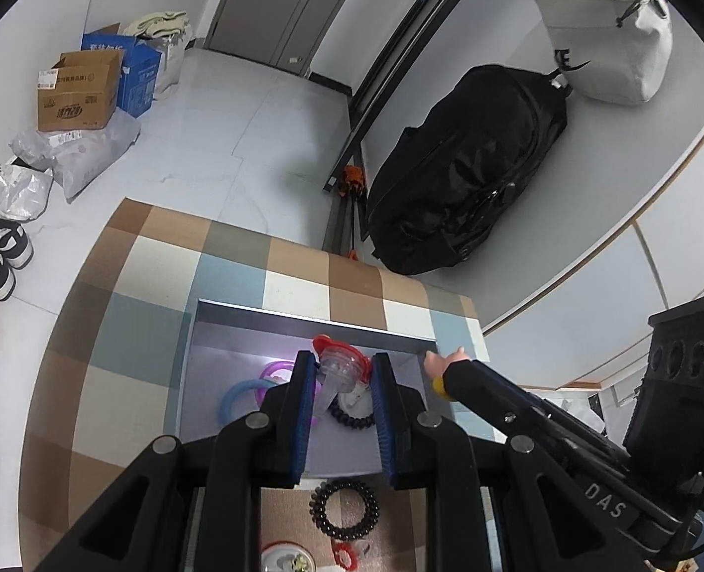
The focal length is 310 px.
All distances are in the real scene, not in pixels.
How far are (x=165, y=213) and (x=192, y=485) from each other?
26.4 centimetres

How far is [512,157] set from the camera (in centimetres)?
37.3

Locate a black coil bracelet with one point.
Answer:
[344, 508]

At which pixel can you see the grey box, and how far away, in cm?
(241, 316), 18.0 cm

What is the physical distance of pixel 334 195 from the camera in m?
1.154

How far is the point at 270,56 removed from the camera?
1764mm

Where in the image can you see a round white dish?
(287, 563)

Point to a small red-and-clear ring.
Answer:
[349, 552]

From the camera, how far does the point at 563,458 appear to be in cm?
7.4

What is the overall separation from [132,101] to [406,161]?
1037mm

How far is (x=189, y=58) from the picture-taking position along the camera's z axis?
1.392 m

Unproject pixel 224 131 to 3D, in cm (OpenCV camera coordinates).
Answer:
(-52.6, -65.0, 108.6)

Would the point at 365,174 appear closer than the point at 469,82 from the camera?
No

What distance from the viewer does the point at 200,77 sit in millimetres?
1285

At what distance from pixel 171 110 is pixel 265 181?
615 mm

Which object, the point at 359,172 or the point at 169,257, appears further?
the point at 359,172

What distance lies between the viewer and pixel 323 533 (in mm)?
162

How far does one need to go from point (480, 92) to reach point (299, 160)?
0.933m

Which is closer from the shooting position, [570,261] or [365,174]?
[570,261]

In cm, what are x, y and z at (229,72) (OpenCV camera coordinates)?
(-75.8, -134.7, 147.4)

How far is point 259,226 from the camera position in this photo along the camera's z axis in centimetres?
88.5

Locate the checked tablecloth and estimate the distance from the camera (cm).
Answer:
(142, 267), 21.0 cm
